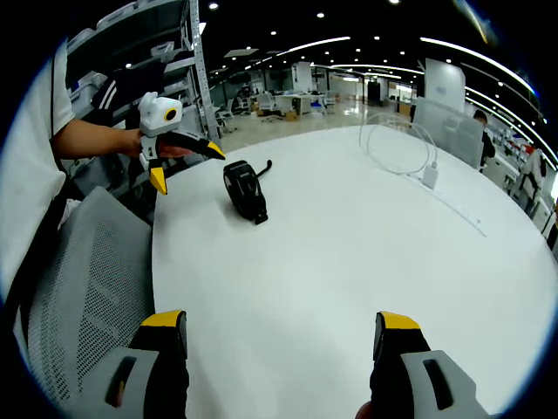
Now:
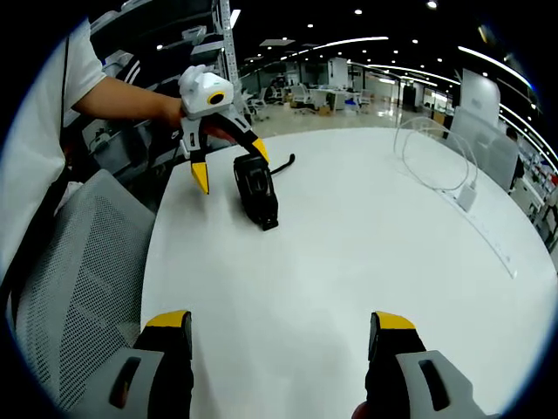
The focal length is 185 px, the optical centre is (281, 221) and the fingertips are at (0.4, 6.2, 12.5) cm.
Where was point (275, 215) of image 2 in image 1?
[264, 210]
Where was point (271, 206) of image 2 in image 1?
[260, 204]
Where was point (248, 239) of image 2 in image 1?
[242, 235]
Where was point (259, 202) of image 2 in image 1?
[249, 201]
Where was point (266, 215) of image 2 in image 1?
[256, 211]
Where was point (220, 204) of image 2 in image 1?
[212, 208]
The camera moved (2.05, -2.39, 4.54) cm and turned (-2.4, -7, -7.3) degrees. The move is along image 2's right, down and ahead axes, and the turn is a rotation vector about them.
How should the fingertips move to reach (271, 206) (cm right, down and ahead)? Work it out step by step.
Same point in image 1: (260, 204)
Lens distortion: small
Without the rotation = (260, 204) rotated by (2.4, 7, 7.3) degrees = (285, 195)
Disparity in x = 285 − 271 = 14 px
Pixels from centre = 285 − 281 = 4 px
Depth = (focal length × move right − pixels from centre × move ahead) / disparity = (185 × 2.05 − 4 × 4.54) / 14 = (379.25 − 18.16) / 14 = 361.09 / 14 = 25.8 cm
Right of the camera = (x − centre x) × depth / focal length = (271 − 281) × 25.8 / 185 = -1.4 cm
Down from the camera = (y − centre y) × depth / focal length = (206 − 221) × 25.8 / 185 = -2.1 cm
Offset = (right, down, depth) − fingertips = (-1.4, -2.1, 25.8) − (0.4, 6.2, 12.5) = (-1.8, -8.3, 13.3) cm
Between the fingers? no
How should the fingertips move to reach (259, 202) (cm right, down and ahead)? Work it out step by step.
Same point in image 1: (249, 201)
Lens distortion: small
Without the rotation = (249, 201) rotated by (2.4, 7, 7.3) degrees = (275, 191)
Disparity in x = 275 − 259 = 16 px
Pixels from centre = 275 − 281 = -6 px
Depth = (focal length × move right − pixels from centre × move ahead) / disparity = (185 × 2.05 − (-6) × 4.54) / 16 = (379.25 − (-27.24)) / 16 = 406.49 / 16 = 25.4 cm
Right of the camera = (x − centre x) × depth / focal length = (259 − 281) × 25.4 / 185 = -3.0 cm
Down from the camera = (y − centre y) × depth / focal length = (202 − 221) × 25.4 / 185 = -2.6 cm
Offset = (right, down, depth) − fingertips = (-3.0, -2.6, 25.4) − (0.4, 6.2, 12.5) = (-3.4, -8.8, 12.9) cm
Between the fingers? no
